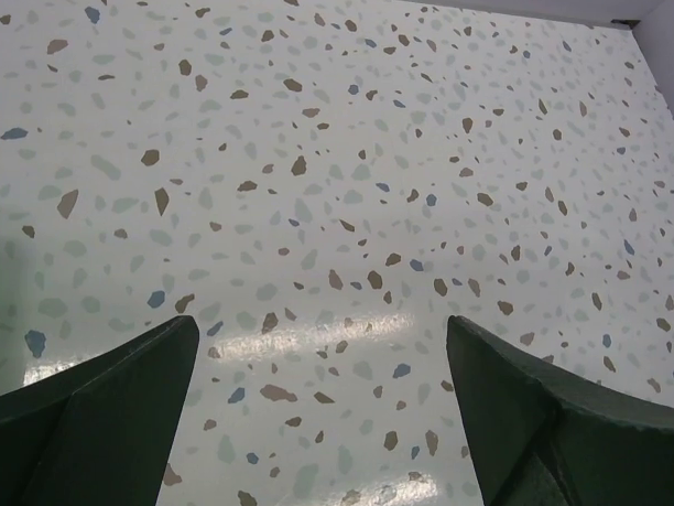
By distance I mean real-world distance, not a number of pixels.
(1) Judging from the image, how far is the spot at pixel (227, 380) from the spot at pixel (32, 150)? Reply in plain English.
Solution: The real-world distance between the spot at pixel (227, 380) and the spot at pixel (32, 150) is approximately 0.259 m.
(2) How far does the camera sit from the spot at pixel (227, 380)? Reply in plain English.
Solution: Measured from the camera, the spot at pixel (227, 380) is 0.349 m away.
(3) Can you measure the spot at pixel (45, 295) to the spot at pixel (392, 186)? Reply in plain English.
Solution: Measured in 3D, the distance from the spot at pixel (45, 295) to the spot at pixel (392, 186) is 0.331 m.
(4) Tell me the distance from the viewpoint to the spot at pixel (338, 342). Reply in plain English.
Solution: The image puts the spot at pixel (338, 342) at a depth of 0.386 m.
